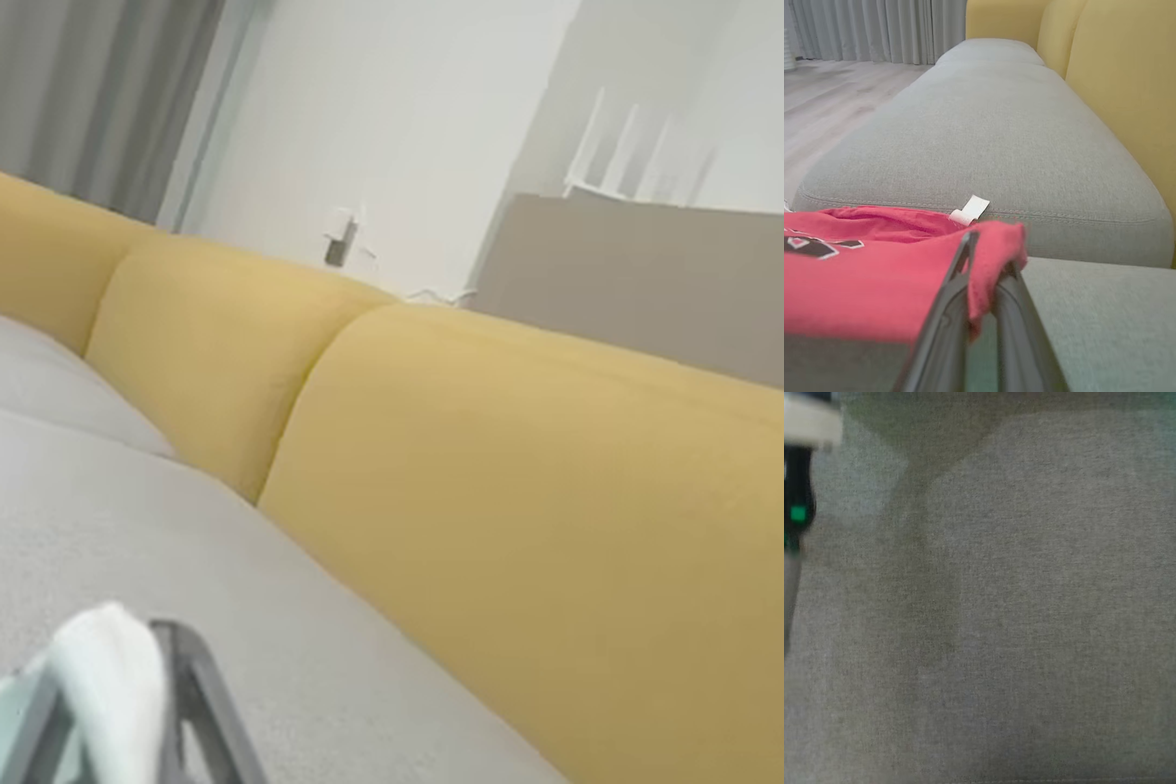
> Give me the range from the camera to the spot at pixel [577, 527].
Roughly 1.00 metres from the viewpoint.
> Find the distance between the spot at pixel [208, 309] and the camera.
It's 1.93 metres away.
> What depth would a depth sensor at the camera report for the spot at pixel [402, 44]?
Around 2.38 metres.
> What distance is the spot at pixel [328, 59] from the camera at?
Maybe 2.68 metres.
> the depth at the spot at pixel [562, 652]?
The depth is 0.96 metres.
